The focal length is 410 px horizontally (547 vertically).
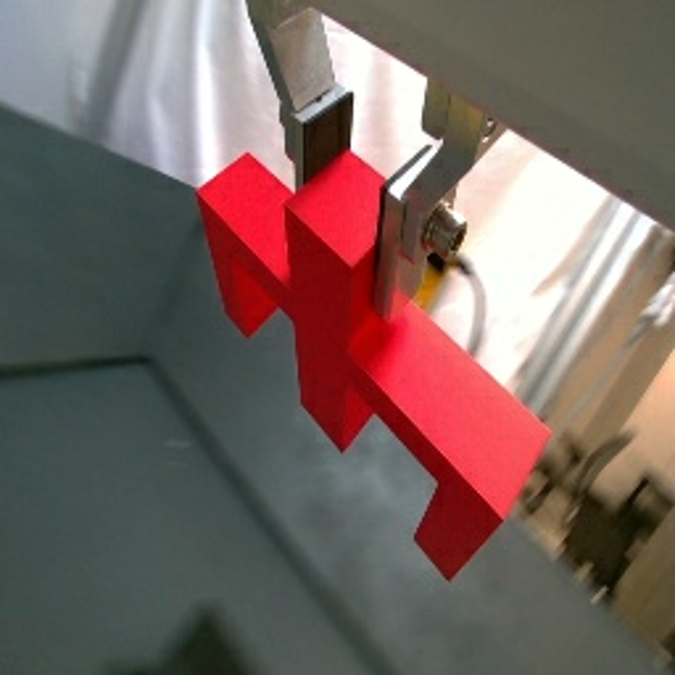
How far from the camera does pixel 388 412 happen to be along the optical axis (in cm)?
14.5

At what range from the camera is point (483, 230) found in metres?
0.56

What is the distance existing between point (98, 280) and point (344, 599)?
1.310 feet

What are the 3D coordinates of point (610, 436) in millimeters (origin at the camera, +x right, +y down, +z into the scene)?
(1306, 335, 1902)

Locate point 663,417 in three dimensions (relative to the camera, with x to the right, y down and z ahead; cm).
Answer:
(148.2, 25.8, 181.6)

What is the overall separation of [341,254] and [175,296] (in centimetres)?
52.4

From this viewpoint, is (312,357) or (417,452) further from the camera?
(312,357)

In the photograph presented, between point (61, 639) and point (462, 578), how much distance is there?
1.234 ft

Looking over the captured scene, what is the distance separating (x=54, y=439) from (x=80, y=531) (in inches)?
3.41

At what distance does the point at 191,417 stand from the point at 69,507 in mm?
186

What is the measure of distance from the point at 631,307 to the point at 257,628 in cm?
255.1

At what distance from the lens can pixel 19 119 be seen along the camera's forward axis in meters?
0.42

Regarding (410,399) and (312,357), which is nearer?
(410,399)

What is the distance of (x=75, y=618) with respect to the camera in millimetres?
294

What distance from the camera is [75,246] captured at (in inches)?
18.58

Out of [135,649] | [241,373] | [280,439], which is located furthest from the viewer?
[241,373]

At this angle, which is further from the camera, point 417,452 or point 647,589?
point 647,589

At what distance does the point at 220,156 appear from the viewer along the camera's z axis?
2.463 feet

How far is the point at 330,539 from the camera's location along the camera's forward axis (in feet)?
1.53

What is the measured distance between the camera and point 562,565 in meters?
0.46

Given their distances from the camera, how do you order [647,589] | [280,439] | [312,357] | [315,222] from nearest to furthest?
[315,222] → [312,357] → [280,439] → [647,589]

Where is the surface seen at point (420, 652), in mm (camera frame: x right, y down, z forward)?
(94, 242, 422)

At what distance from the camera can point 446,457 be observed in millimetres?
131
